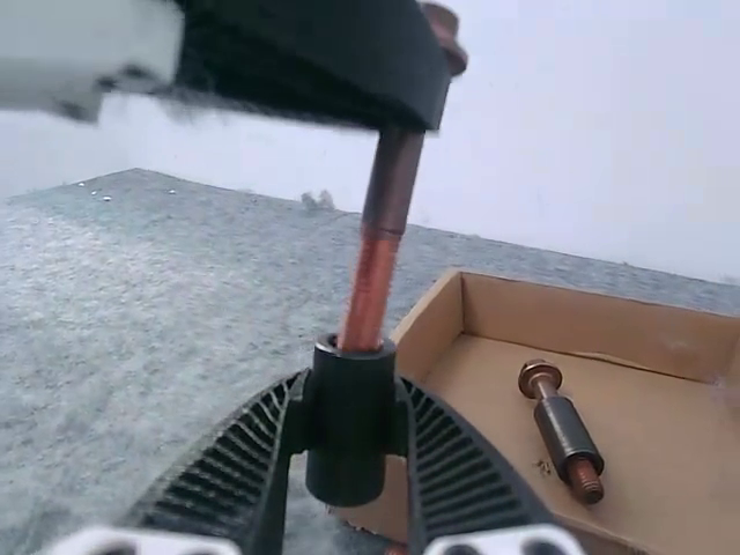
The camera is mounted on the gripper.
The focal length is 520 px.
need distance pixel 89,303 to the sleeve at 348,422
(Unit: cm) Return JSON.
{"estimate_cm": 29.1}
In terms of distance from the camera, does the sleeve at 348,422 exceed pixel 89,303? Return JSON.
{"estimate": false}
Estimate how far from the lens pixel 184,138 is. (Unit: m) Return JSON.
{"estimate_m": 0.592}
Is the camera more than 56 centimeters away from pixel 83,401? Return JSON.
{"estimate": false}
